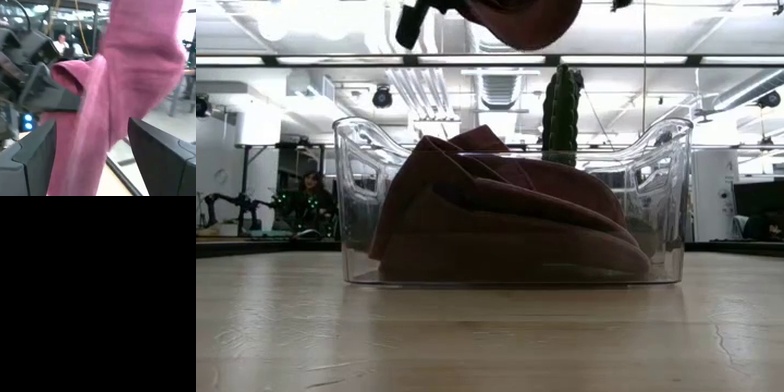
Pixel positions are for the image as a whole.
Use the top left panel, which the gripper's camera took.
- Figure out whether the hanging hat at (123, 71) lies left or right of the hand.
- Right, that's it.
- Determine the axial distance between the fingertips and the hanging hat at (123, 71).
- 6.2 centimetres.
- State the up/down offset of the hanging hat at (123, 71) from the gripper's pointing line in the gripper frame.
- Just 2.1 centimetres up.
